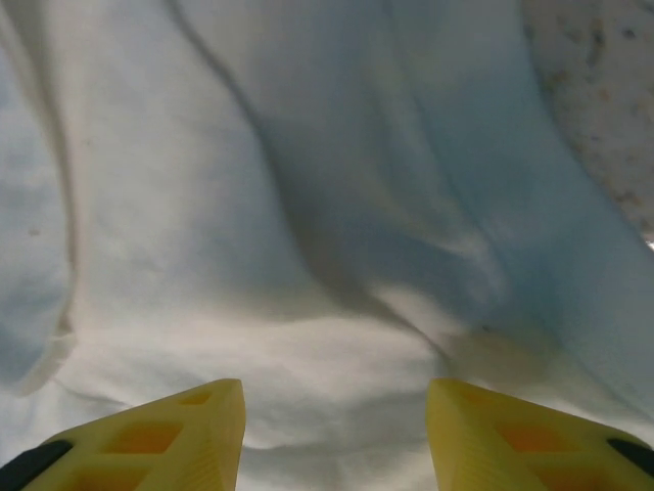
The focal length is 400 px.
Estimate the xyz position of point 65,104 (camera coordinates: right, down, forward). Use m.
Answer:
(-0.079, -0.044, 0.120)

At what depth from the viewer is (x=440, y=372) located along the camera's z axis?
0.106m

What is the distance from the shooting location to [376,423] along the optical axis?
12.2cm

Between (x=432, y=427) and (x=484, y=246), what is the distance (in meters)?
0.042

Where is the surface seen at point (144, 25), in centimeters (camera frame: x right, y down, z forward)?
(-4.6, -5.7, 10.0)

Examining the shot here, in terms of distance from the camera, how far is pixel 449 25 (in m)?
0.076

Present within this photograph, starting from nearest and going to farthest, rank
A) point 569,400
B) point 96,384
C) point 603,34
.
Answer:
point 603,34, point 569,400, point 96,384

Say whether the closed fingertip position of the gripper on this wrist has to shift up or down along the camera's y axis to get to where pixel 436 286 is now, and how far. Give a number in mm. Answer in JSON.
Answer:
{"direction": "up", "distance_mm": 26}

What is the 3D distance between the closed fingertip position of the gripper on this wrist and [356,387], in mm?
28

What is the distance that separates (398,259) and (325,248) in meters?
0.019

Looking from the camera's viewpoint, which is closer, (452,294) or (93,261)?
(452,294)

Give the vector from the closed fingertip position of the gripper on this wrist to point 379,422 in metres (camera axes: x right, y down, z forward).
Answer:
(0.014, 0.018, 0.028)

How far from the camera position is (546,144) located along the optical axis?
78mm

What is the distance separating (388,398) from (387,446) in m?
0.019

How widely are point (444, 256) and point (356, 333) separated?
34 mm

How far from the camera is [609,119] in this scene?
0.073 meters

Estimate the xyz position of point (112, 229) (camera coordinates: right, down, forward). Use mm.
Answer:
(-72, -7, 132)

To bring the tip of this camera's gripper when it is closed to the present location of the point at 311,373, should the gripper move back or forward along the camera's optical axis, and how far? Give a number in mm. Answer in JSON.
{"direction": "forward", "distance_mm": 31}

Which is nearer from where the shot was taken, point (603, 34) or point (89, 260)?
point (603, 34)

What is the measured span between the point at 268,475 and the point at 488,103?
0.147 meters

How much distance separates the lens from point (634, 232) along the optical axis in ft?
0.256

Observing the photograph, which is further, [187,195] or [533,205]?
[187,195]

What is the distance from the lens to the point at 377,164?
92 mm

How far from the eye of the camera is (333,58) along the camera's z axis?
8.7 centimetres

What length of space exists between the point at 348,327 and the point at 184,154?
0.066 meters

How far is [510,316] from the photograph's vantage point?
9.4 centimetres

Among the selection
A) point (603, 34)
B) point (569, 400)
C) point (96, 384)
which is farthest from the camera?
point (96, 384)
